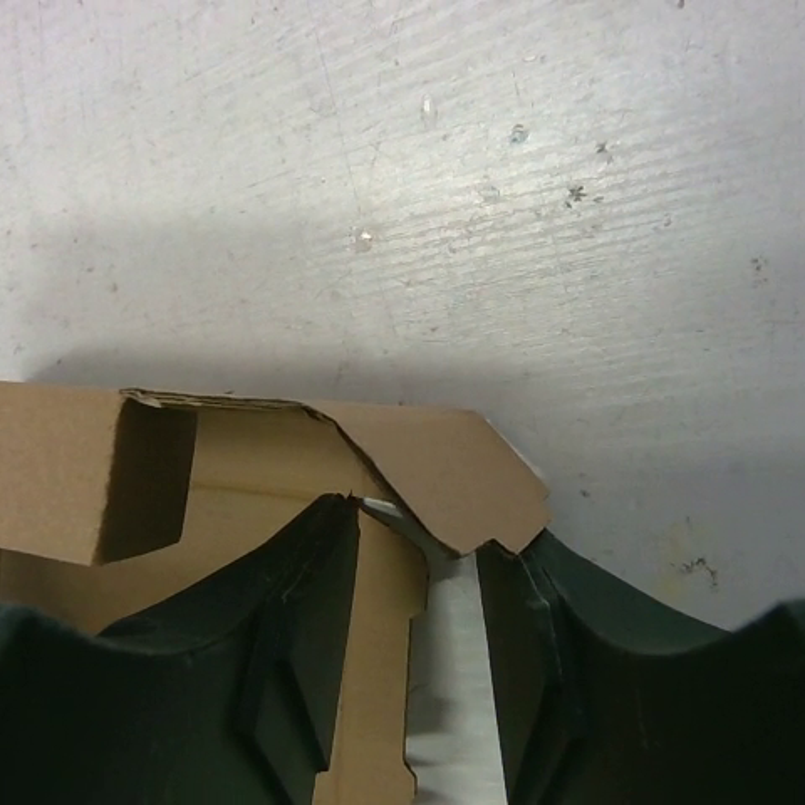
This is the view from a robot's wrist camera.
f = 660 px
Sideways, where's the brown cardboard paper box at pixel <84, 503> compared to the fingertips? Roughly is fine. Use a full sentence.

Lining my fingers up with the brown cardboard paper box at pixel <84, 503> takes a sideways move of 4cm left.

